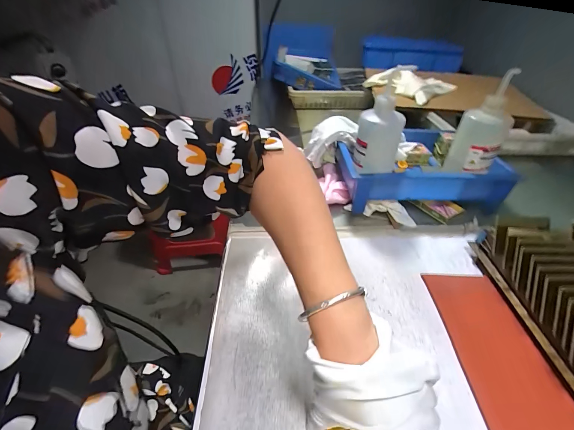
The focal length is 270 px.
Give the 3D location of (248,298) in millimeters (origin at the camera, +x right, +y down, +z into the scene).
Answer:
(-51, 112, 366)

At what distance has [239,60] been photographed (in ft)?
5.109

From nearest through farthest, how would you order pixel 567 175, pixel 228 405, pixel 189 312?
pixel 228 405 → pixel 567 175 → pixel 189 312

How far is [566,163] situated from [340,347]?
861mm

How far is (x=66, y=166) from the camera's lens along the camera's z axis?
0.493 ft

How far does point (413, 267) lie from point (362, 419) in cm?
26.6

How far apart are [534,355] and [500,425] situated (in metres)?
0.093

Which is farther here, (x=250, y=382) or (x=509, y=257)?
(x=509, y=257)

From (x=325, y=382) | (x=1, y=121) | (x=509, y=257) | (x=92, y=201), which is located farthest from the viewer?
(x=509, y=257)

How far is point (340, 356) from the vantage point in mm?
196

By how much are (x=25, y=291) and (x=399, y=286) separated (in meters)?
0.394

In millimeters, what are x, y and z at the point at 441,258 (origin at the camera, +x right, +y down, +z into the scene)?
(250, 70, 441)

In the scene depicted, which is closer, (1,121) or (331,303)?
(1,121)

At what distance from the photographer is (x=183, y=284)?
4.351ft

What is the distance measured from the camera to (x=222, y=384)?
285mm

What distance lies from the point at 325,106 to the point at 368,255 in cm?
73.0

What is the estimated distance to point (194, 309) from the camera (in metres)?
1.228

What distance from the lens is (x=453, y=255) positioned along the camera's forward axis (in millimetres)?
444

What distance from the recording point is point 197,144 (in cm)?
21.0

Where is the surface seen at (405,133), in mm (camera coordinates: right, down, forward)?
(279, -193, 645)

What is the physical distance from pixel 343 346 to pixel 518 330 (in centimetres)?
29.0

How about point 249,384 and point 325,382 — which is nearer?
point 325,382

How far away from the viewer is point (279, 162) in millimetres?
249
